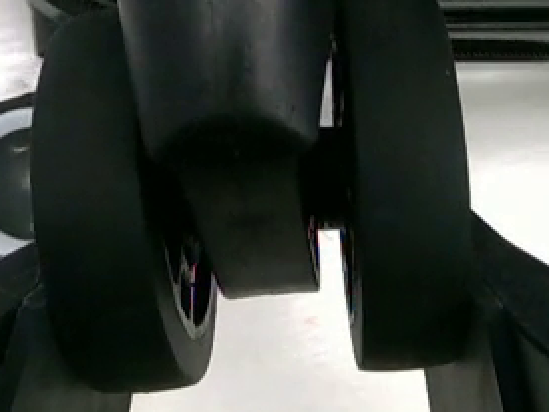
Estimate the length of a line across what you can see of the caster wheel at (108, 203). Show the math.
Physical span ≈ 4.6 cm
Endpoints: (64, 27), (155, 390)
Span in pixels = sqrt((155 - 64)^2 + (390 - 27)^2) = 374 px
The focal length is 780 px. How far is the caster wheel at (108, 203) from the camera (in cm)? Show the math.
Distance = focal length * physical span / span in pixels = 780 * 4.6 / 374 = 9.6 cm
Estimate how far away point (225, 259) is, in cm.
9.9
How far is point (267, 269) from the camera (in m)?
0.102
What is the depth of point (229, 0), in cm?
7.7
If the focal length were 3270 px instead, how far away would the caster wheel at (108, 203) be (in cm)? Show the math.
Distance = focal length * physical span / span in pixels = 3270 * 4.6 / 374 = 40.2 cm
